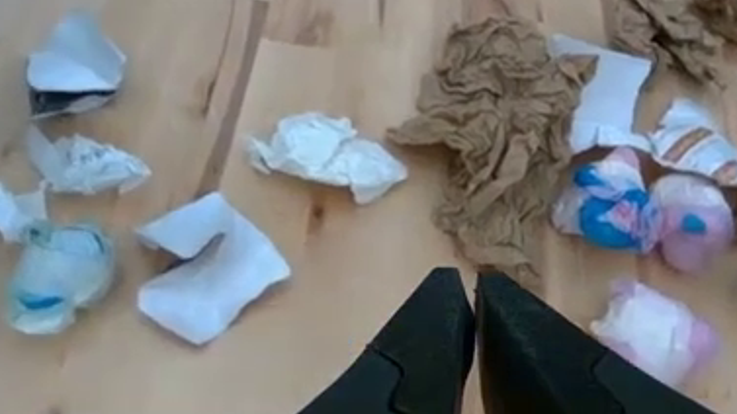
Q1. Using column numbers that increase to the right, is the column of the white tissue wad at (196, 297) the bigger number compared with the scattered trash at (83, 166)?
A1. yes

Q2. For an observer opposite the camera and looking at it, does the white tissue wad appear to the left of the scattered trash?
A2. yes

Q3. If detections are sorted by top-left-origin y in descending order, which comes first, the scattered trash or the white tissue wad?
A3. the white tissue wad

